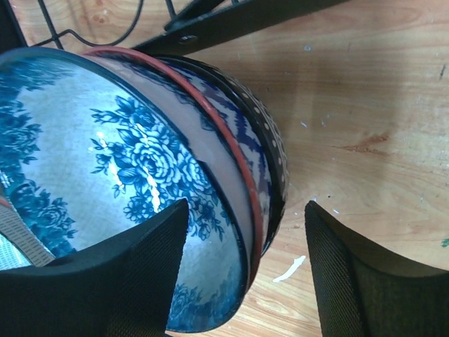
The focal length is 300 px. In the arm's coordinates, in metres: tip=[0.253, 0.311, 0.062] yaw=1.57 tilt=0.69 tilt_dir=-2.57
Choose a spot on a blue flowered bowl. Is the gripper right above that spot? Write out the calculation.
Blue flowered bowl: at (94, 164)
Going straight down, the gripper lands at: (246, 206)
Error right in the image ≈ -0.074 m
Error up in the image ≈ 0.019 m
Image right, in the arm's axes = (cos(yaw), sin(yaw)) = (cos(1.57), sin(1.57)) = (0.001, 1.000)
Image up, in the arm's axes = (-sin(yaw), cos(yaw)) = (-1.000, 0.001)
Move = error right · image right + error up · image up = -0.074 · (0.001, 1.000) + 0.019 · (-1.000, 0.001) = (-0.019, -0.074) m
Target = tip + move = (0.253, 0.311) + (-0.019, -0.074) = (0.234, 0.237) m
Distance to move = √((-0.019)² + (-0.074)²) = 0.076 m
Lined up (within 0.02 m)? 0.076 ≥ 0.02, so no
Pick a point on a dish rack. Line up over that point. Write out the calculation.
Dish rack: at (200, 27)
Going straight down, the gripper lands at: (246, 206)
Error right in the image ≈ -0.009 m
Error up in the image ≈ 0.079 m
Image right, in the arm's axes = (cos(yaw), sin(yaw)) = (cos(1.57), sin(1.57)) = (0.001, 1.000)
Image up, in the arm's axes = (-sin(yaw), cos(yaw)) = (-1.000, 0.001)
Move = error right · image right + error up · image up = -0.009 · (0.001, 1.000) + 0.079 · (-1.000, 0.001) = (-0.079, -0.009) m
Target = tip + move = (0.253, 0.311) + (-0.079, -0.009) = (0.174, 0.302) m
Distance to move = √((-0.079)² + (-0.009)²) = 0.080 m
Lined up before the move (within 0.02 m)? 0.080 ≥ 0.02, so no
